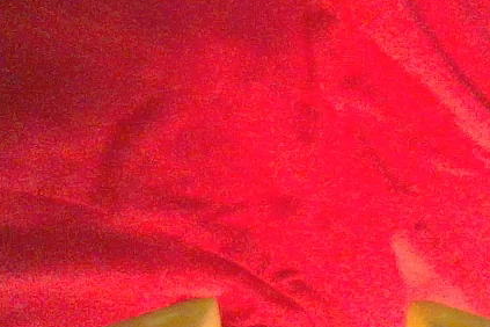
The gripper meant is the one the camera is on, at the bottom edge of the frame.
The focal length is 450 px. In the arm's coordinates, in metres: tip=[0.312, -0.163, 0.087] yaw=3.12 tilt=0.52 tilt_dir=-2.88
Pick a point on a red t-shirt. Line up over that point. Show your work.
Red t-shirt: at (306, 114)
Where the gripper would land: (209, 198)
Error right in the picture ≈ 0.036 m
Error up in the picture ≈ 0.026 m
Picture right, in the arm's axes = (cos(yaw), sin(yaw)) = (cos(3.12), sin(3.12)) = (-1.000, 0.022)
Picture up, in the arm's axes = (-sin(yaw), cos(yaw)) = (-0.022, -1.000)
Move = error right · picture right + error up · picture up = 0.036 · (-1.000, 0.022) + 0.026 · (-0.022, -1.000) = (-0.037, -0.025) m
Target = tip + move = (0.312, -0.163) + (-0.037, -0.025) = (0.275, -0.188) m
Length of the move = √((-0.037)² + (-0.025)²) = 0.045 m
Lined up already (within 0.02 m)? 0.045 ≥ 0.02, so no
